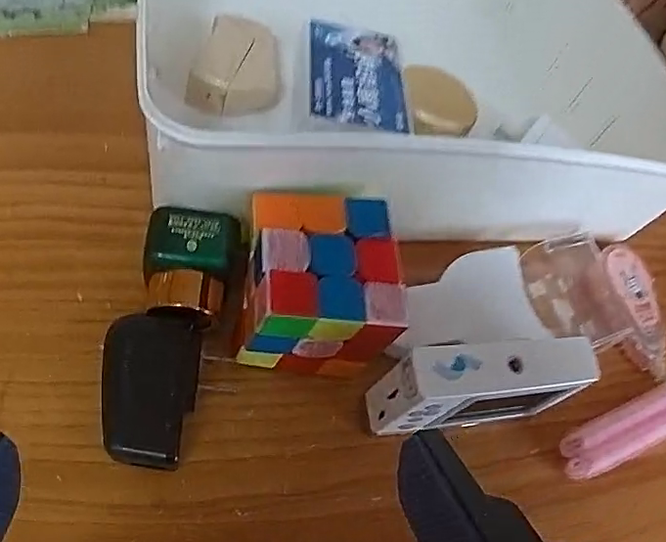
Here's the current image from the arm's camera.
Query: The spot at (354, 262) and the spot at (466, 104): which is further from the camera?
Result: the spot at (466, 104)
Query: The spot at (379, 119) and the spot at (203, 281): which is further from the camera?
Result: the spot at (379, 119)
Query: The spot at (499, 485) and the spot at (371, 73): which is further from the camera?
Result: the spot at (371, 73)
